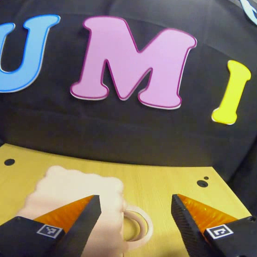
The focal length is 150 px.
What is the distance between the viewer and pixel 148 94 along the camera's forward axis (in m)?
0.459

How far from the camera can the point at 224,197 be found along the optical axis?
47.3 cm

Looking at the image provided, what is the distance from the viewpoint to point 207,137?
56.8 centimetres

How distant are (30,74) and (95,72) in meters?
0.221

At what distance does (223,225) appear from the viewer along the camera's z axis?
63mm

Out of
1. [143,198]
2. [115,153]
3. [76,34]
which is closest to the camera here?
[76,34]

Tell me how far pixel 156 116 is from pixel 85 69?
11.54 inches

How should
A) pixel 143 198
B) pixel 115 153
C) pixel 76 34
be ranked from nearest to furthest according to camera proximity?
pixel 76 34, pixel 143 198, pixel 115 153

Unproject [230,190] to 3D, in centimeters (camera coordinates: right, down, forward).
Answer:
(47.2, 32.9, 51.3)

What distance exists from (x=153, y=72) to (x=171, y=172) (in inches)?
18.97

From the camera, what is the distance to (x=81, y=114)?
476 millimetres

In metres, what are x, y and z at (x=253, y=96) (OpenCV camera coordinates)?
(0.592, -0.176, 0.503)

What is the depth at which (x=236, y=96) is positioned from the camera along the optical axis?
48.9 cm

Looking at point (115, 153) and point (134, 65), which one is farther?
point (115, 153)

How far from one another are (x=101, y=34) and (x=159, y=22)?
7.49 inches

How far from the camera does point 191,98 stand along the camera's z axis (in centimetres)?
48.1

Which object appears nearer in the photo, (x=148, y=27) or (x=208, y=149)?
(x=148, y=27)

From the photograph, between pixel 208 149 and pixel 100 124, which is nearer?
pixel 100 124

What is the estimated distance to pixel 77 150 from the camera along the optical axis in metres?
0.554

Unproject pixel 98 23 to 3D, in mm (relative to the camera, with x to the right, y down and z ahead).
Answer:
(-95, -360, 338)

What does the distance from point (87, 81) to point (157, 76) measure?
21.5 centimetres

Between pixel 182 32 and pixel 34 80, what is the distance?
514 millimetres

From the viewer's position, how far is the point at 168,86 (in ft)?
1.483
